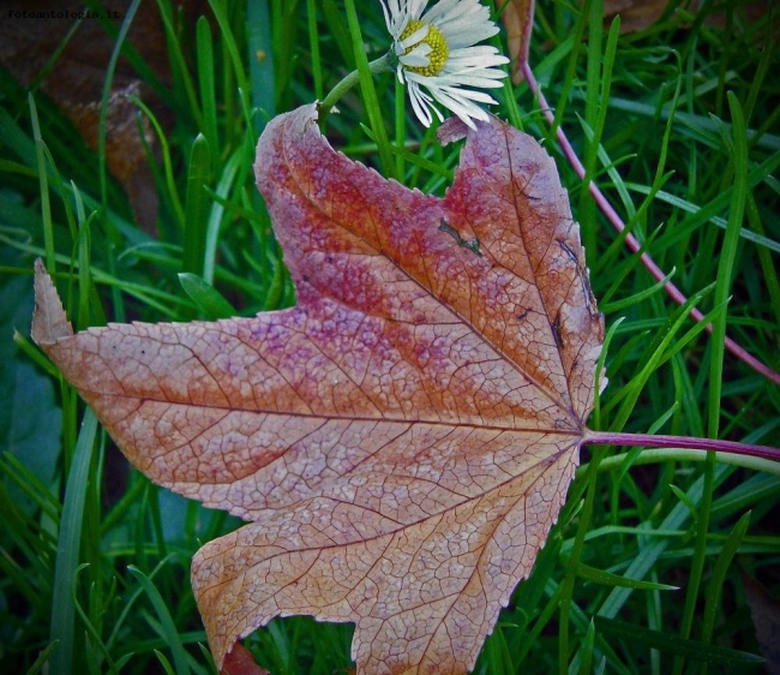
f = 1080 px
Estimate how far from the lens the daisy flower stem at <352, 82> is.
18.6 cm

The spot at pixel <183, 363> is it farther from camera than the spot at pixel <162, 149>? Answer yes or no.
No

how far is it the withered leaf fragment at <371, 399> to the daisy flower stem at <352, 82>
5.5 cm

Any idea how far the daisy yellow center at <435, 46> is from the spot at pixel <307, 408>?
6.7 cm

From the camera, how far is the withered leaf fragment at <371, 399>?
17.6 cm

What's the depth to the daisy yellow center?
18.8 cm

